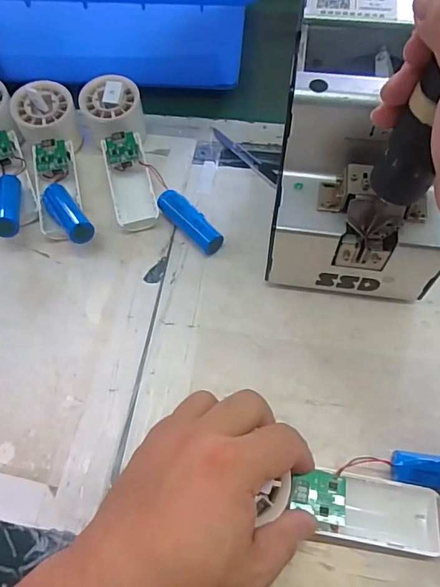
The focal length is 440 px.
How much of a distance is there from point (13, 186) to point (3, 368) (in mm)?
170

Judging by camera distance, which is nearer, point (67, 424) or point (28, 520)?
point (28, 520)

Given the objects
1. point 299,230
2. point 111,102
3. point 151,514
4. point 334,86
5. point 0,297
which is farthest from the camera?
point 111,102

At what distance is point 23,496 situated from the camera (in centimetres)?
29.8

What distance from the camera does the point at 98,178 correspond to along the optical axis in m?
0.443

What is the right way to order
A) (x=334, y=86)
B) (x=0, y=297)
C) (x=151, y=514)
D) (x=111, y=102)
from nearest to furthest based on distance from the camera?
(x=151, y=514)
(x=334, y=86)
(x=0, y=297)
(x=111, y=102)

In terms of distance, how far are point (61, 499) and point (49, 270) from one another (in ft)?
0.621

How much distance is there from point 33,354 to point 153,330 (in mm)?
95

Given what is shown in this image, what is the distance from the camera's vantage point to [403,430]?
1.035 ft

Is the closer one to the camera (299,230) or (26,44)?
(299,230)

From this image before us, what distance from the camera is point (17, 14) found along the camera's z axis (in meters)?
0.432

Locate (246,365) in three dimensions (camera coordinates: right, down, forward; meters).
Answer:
(0.021, 0.056, 0.340)

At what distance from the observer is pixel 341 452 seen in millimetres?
308

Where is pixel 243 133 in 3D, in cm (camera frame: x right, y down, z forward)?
(2.5, -17.0, 46.6)

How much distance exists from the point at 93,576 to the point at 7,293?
25.7 cm

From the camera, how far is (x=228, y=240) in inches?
15.75

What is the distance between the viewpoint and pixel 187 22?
1.407ft

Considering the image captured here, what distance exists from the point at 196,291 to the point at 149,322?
0.048 metres

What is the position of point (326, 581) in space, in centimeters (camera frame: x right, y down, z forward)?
(6.6, 17.7, 27.0)

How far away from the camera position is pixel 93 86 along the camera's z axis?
1.375 feet

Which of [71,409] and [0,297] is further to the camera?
[0,297]

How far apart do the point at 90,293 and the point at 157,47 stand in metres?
0.267

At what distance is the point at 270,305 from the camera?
1.200 ft
